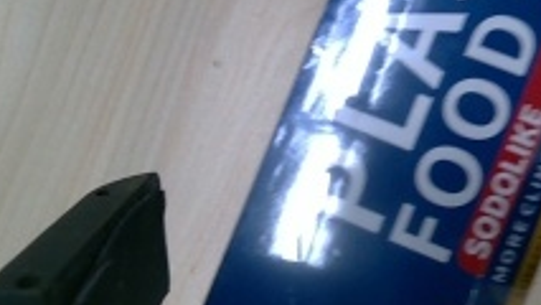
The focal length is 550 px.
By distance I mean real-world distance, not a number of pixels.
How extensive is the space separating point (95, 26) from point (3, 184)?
72 mm

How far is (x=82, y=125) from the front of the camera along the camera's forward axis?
0.736 ft

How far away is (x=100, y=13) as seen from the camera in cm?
23.2

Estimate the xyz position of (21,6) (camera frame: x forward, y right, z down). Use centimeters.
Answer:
(23.7, -10.1, -5.9)

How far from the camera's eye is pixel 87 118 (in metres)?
0.224

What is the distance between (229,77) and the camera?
220 millimetres

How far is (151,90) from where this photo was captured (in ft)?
0.732

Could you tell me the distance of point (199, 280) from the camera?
0.207 metres

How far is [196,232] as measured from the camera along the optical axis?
0.691 feet

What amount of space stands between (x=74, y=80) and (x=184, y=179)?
61 mm

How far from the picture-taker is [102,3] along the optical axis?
23.2 cm

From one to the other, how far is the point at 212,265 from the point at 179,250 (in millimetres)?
14

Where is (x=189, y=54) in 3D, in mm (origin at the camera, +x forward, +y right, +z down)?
(223, -31, -38)

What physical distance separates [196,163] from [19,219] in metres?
0.072

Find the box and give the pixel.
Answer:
(420,153)
